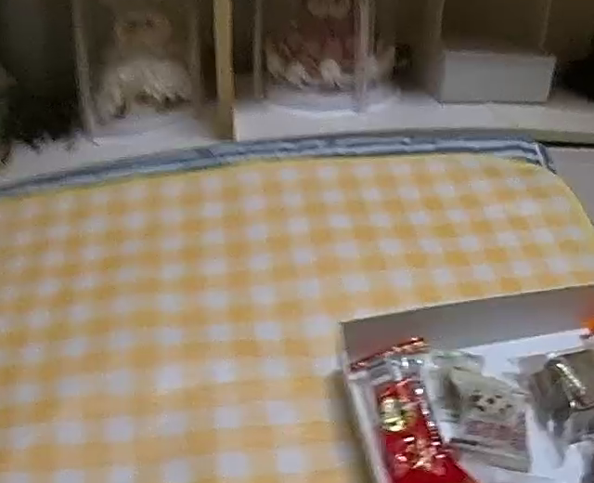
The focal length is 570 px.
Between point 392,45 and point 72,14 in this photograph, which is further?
point 392,45

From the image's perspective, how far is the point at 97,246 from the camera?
0.527m

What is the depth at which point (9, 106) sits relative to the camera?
737 mm

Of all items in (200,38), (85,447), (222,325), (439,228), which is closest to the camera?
(85,447)

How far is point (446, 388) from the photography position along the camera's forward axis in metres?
0.411

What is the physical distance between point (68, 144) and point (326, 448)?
497 mm

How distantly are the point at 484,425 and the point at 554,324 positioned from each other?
0.426 ft

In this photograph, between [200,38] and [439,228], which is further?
[200,38]

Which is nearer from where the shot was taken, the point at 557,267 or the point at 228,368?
the point at 228,368

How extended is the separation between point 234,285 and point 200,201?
4.66 inches

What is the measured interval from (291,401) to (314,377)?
0.027m

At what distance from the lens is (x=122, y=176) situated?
609 millimetres

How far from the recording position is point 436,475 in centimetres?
34.9

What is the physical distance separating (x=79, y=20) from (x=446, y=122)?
0.448 metres

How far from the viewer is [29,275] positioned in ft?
1.639

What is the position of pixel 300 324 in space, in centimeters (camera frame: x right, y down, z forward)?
(0.2, 6.4, 46.3)

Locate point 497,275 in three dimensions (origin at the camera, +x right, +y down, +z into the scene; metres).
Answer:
(0.176, 0.027, 0.511)

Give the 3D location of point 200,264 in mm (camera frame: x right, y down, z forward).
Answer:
(-83, 18, 512)

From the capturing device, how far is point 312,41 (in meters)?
0.706

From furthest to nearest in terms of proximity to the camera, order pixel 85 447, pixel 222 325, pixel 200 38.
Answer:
pixel 200 38 → pixel 222 325 → pixel 85 447

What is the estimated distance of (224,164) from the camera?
0.619 metres

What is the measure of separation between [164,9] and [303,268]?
358 millimetres

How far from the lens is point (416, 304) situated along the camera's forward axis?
482 mm
